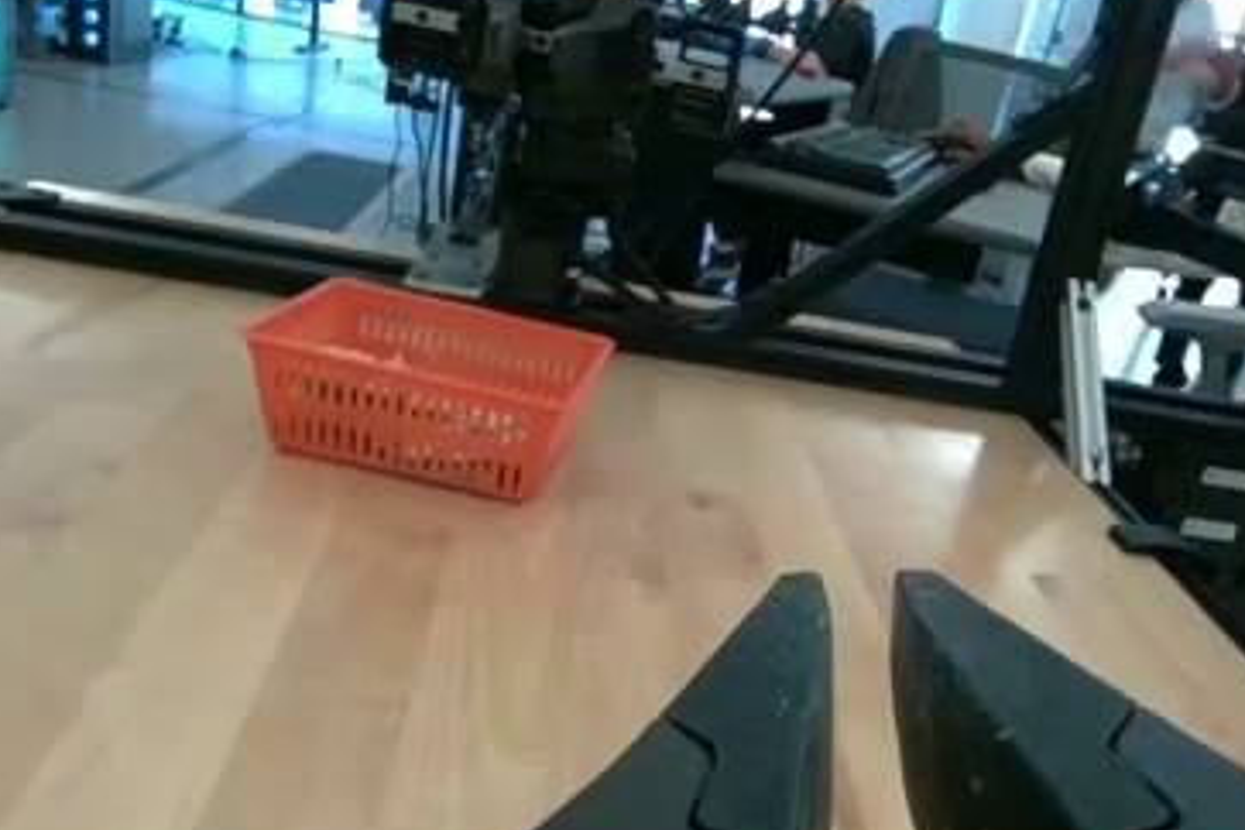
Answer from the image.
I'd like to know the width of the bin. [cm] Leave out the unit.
14.5
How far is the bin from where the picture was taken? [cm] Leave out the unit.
48.1
